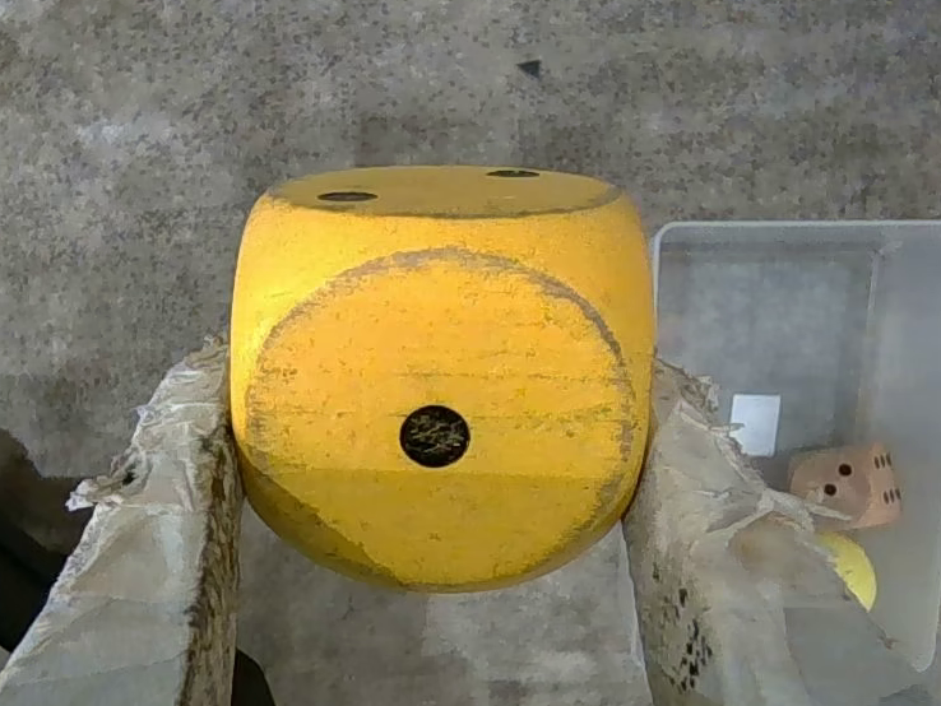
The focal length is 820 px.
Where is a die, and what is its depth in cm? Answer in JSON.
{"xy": [846, 481], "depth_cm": 49.0}
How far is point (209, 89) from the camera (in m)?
0.52
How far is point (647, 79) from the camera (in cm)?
50.5
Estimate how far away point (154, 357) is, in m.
0.56
